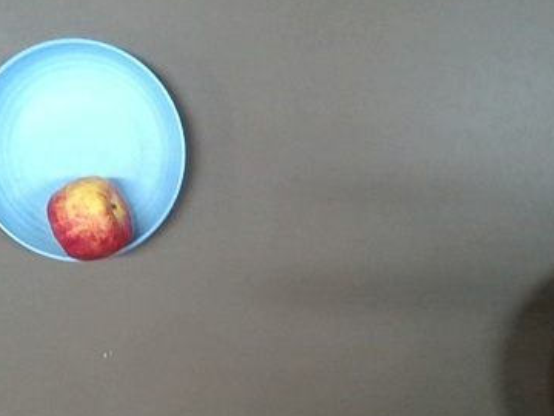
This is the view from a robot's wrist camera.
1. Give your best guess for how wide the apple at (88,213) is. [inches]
About 2.7 in
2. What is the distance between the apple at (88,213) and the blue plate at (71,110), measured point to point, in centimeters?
About 11.2 cm
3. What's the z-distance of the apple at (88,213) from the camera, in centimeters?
About 50.2 cm
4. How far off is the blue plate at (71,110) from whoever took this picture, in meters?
About 0.551 m
